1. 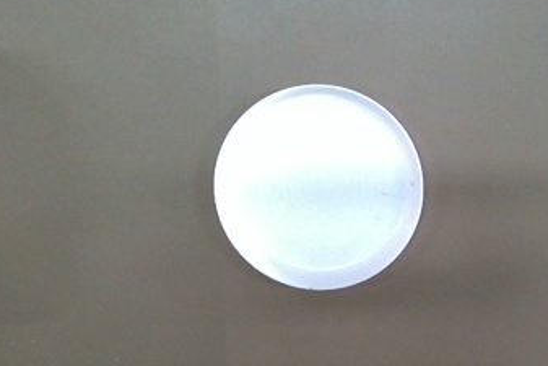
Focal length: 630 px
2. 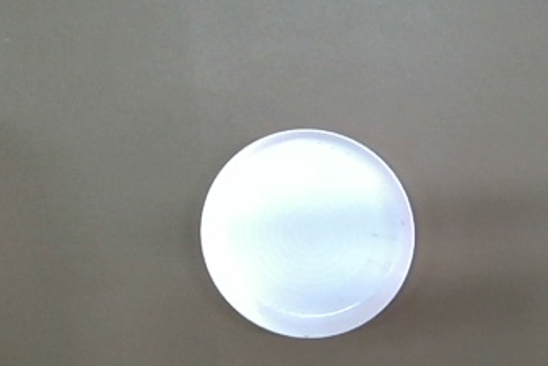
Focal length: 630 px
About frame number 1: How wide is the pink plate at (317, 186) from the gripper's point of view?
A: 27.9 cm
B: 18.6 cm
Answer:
B
